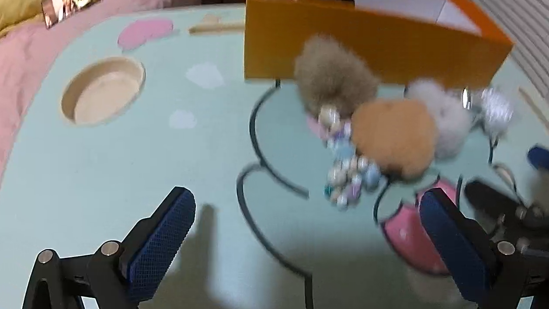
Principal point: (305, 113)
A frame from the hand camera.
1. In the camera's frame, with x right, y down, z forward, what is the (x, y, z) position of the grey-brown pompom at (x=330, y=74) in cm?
(1.4, -2.4, 15.6)
